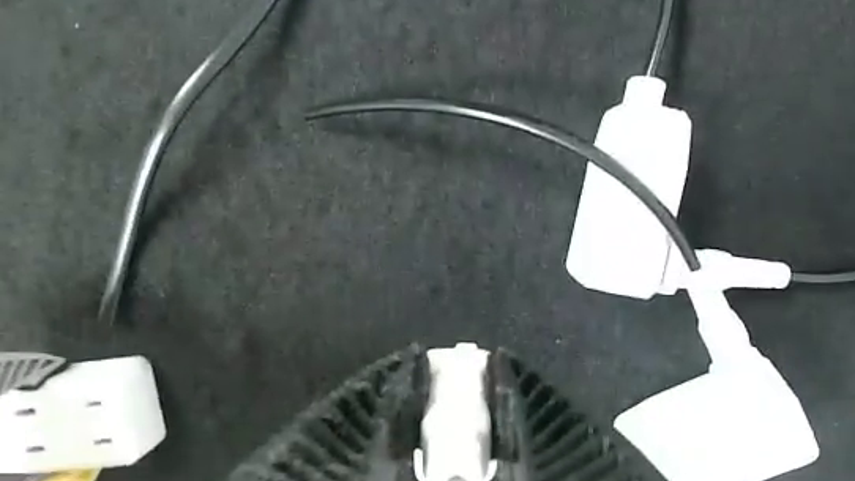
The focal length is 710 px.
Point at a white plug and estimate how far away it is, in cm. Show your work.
Pixel: (92, 417)
Edge pixels: (74, 365), (84, 467)
Apparent span = sqrt((84 - 74)^2 + (467 - 365)^2) = 102 px
Physical span: about 3.1 cm
Depth = focal length * physical span / apparent span = 710 * 3.1 / 102 = 21.6 cm
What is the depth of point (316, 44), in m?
0.209
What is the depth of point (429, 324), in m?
0.218
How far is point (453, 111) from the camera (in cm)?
20.5
